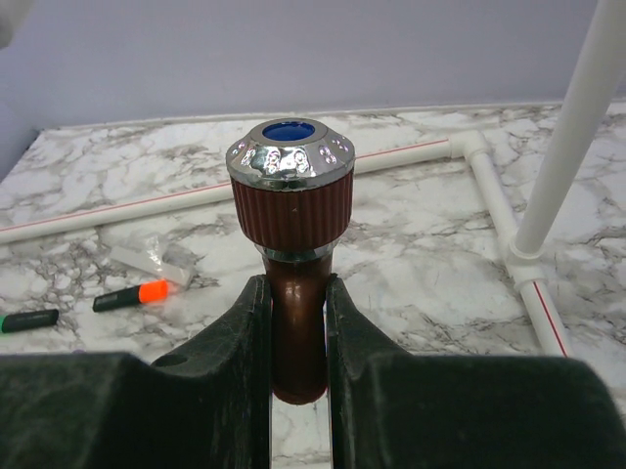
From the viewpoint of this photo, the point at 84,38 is 63.6cm away.
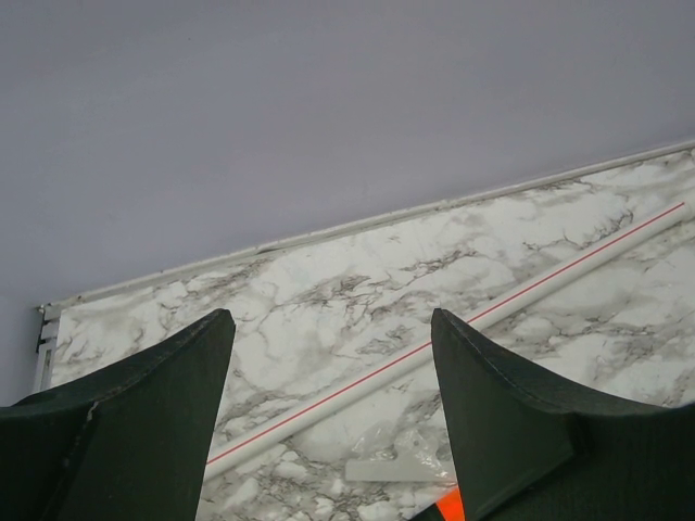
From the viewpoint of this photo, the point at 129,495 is 8.0cm away.
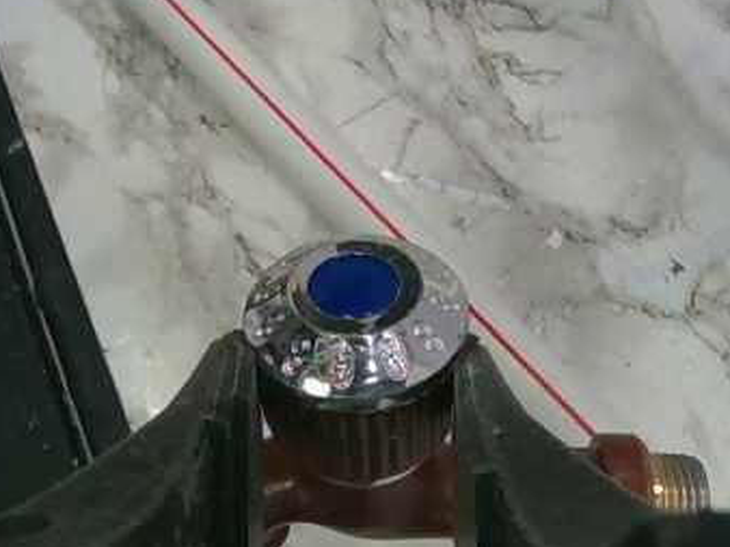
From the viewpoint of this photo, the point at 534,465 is 9.0cm away.
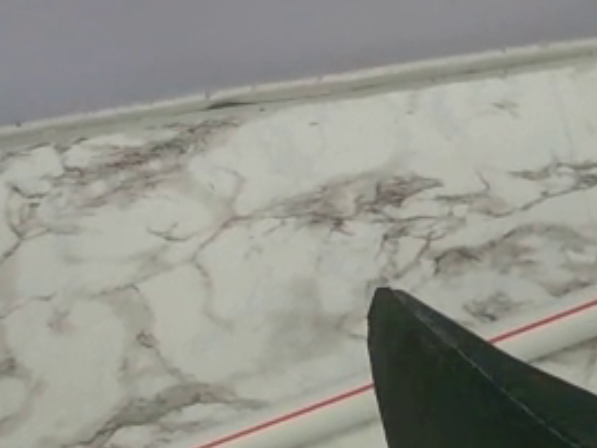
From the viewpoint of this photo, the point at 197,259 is 54.9cm away.
